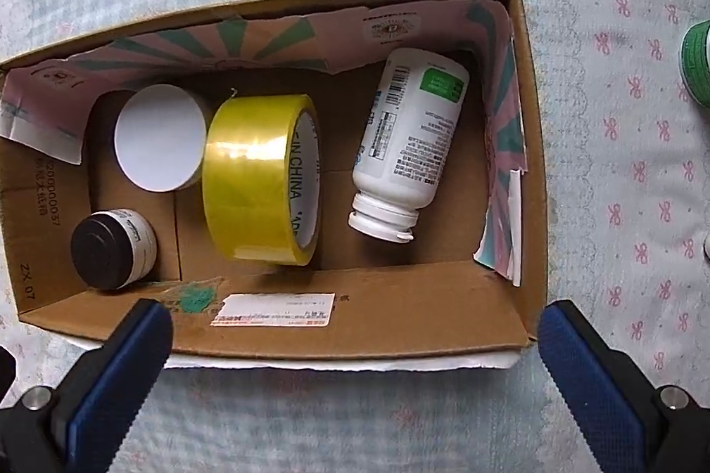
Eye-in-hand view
### Would a ruler show the white pill bottle at x=400, y=160 as wider than 20 millimetres?
yes

### From end to end, how long is the white pill bottle at x=400, y=160?
108 millimetres

### For this image, determine the depth of the yellow tape roll at x=264, y=147.
202 millimetres

### Please report the distance between the lens and the white pill bottle at x=400, y=160.
234 millimetres

